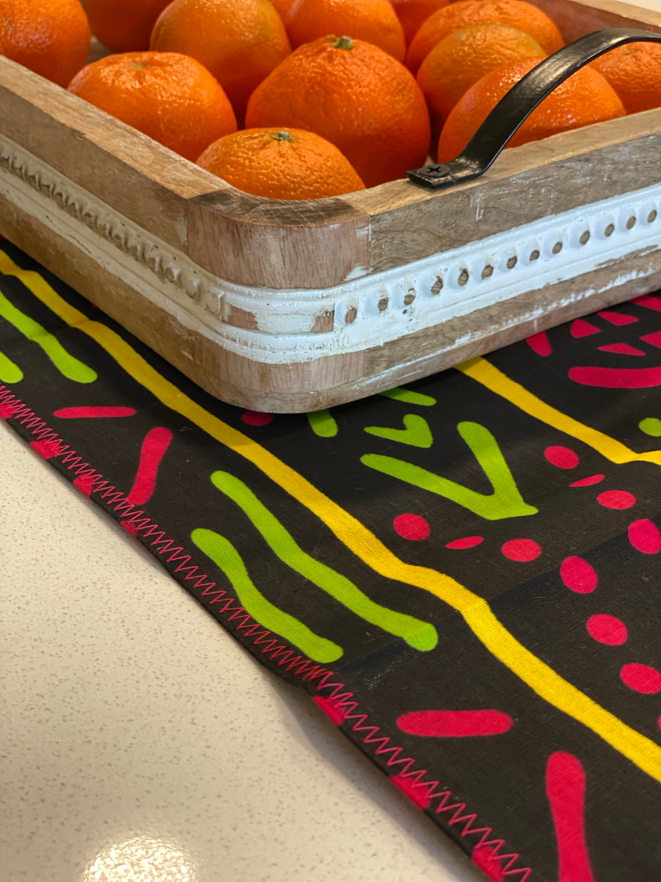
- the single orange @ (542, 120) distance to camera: 18.9 inches
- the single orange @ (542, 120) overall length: 2.5 inches
